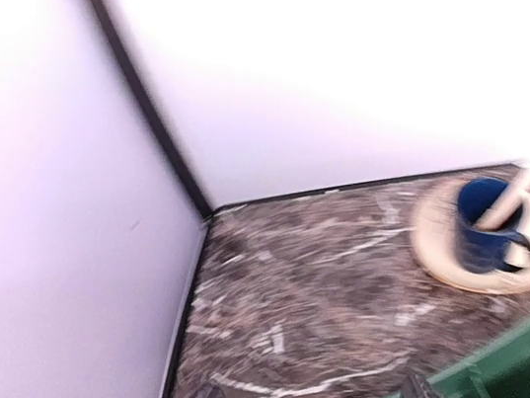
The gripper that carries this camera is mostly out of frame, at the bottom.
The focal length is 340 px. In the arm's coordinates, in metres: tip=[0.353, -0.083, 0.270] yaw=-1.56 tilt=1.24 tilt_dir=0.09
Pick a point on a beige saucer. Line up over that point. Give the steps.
Beige saucer: at (433, 216)
Spot straight below the gripper: below the image
Gap right in the image: about 0.121 m
Gap up in the image: about 0.289 m
Image right, in the arm's axes = (cos(yaw), sin(yaw)) = (cos(-1.56), sin(-1.56)) = (0.011, -1.000)
Image up, in the arm's axes = (-sin(yaw), cos(yaw)) = (1.000, 0.011)
Move = gap right * image right + gap up * image up = 0.121 * (0.011, -1.000) + 0.289 * (1.000, 0.011) = (0.290, -0.118) m
Goal = tip + move = (0.353, -0.083) + (0.290, -0.118) = (0.643, -0.201) m
Length of the move = sqrt(0.290^2 + (-0.118)^2) = 0.313 m
Already lined up (within 0.02 m)? 0.313 >= 0.02, so no
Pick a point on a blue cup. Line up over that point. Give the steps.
Blue cup: at (479, 250)
Spot straight below the gripper: below the image
Gap right in the image: about 0.144 m
Gap up in the image: about 0.185 m
Image right, in the arm's axes = (cos(yaw), sin(yaw)) = (cos(-1.56), sin(-1.56)) = (0.011, -1.000)
Image up, in the arm's axes = (-sin(yaw), cos(yaw)) = (1.000, 0.011)
Move = gap right * image right + gap up * image up = 0.144 * (0.011, -1.000) + 0.185 * (1.000, 0.011) = (0.187, -0.142) m
Goal = tip + move = (0.353, -0.083) + (0.187, -0.142) = (0.540, -0.225) m
Length of the move = sqrt(0.187^2 + (-0.142)^2) = 0.235 m
Already lined up (within 0.02 m)? 0.235 >= 0.02, so no
